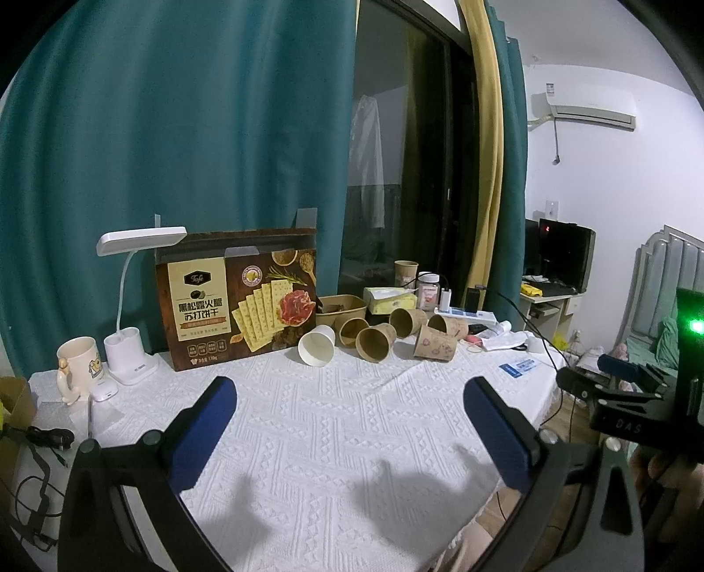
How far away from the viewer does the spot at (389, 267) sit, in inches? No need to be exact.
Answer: 56 inches
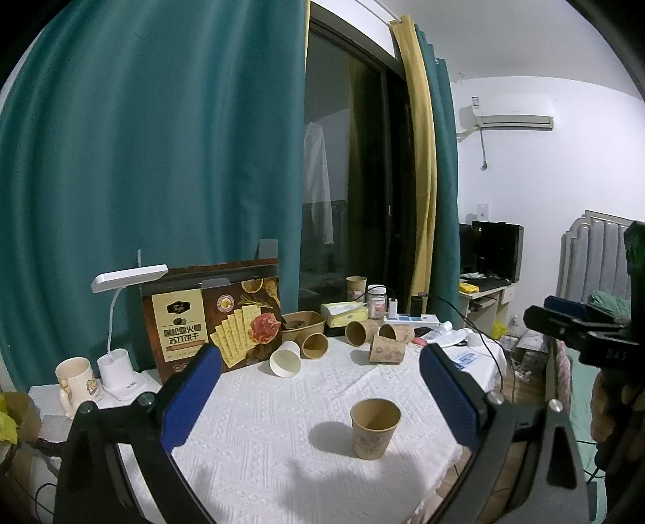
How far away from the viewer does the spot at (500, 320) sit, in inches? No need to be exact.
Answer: 62 inches
